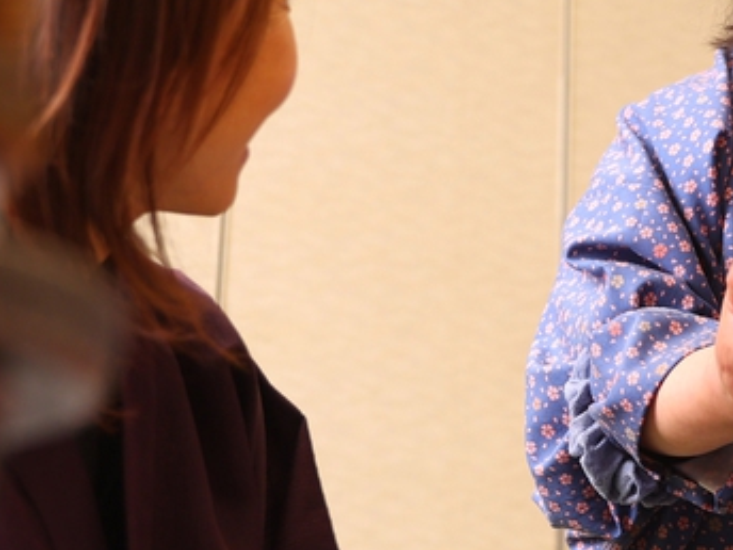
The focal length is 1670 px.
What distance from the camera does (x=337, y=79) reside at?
2837 mm

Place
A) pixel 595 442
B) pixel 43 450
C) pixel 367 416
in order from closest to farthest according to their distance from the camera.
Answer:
pixel 43 450
pixel 595 442
pixel 367 416

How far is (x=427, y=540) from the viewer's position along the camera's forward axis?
277cm

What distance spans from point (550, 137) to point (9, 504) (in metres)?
2.06

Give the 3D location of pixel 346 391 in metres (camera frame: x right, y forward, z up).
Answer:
(-0.03, 2.75, -0.19)

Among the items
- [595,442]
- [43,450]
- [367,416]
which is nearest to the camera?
[43,450]

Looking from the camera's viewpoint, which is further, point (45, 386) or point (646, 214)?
point (646, 214)

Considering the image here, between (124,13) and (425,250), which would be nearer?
(124,13)

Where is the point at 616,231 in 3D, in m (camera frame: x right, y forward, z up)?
(0.22, 1.45, 0.04)

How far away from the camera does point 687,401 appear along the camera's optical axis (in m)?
1.18

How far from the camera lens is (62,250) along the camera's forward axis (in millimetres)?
1103

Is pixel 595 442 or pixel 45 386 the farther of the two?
pixel 595 442

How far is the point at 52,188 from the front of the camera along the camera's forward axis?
3.65 ft

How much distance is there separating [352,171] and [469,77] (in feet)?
0.99

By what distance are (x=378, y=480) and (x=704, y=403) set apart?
1.63 metres

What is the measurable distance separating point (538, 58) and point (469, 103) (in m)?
0.18

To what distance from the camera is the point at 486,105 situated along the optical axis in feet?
9.73

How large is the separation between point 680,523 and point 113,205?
0.56m

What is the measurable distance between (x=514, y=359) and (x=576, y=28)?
25.2 inches

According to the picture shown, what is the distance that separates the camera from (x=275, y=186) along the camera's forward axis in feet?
9.01

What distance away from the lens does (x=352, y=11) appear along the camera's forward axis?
287cm

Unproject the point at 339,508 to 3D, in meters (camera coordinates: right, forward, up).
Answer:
(-0.04, 2.72, -0.37)

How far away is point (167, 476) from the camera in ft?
3.96
